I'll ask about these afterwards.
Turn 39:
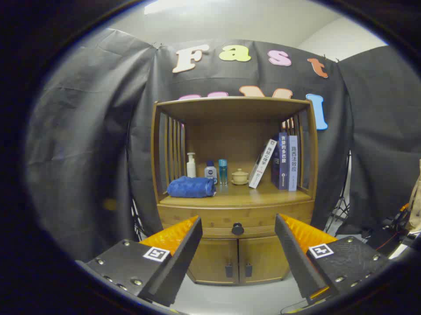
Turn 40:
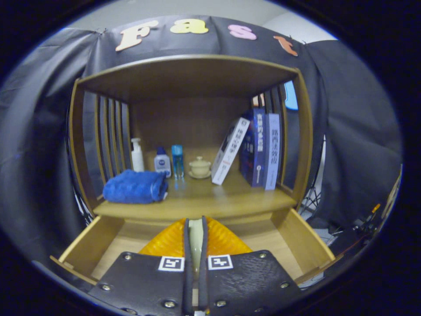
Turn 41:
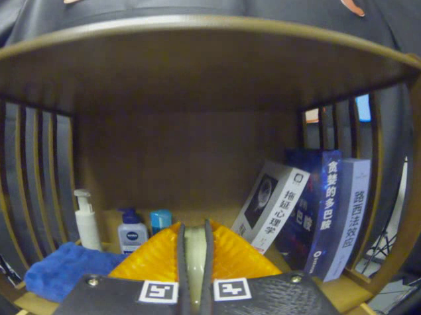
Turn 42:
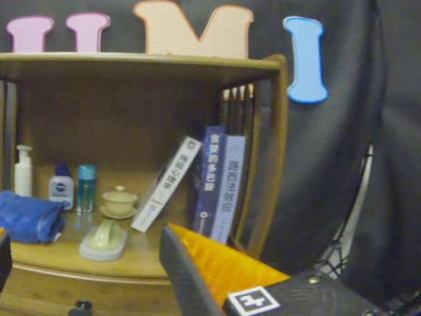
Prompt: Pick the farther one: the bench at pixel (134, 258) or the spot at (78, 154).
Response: the spot at (78, 154)

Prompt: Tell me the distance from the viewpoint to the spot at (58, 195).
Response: 25.7 inches

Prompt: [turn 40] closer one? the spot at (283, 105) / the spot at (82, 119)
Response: the spot at (82, 119)

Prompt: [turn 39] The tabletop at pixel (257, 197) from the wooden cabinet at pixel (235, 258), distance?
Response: 11.7 inches

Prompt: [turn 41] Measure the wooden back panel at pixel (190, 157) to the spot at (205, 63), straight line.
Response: 11.8 inches

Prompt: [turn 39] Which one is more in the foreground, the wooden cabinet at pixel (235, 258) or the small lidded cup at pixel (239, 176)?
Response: the wooden cabinet

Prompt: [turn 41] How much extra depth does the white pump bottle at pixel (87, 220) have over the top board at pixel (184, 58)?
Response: 7.6 inches

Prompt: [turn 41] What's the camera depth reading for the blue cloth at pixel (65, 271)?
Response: 9.3 inches

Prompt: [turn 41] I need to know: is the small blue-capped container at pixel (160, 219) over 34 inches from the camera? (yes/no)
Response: no

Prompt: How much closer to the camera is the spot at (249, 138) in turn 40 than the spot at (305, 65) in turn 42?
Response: 17.6 inches

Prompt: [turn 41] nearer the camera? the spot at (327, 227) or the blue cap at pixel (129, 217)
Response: the spot at (327, 227)

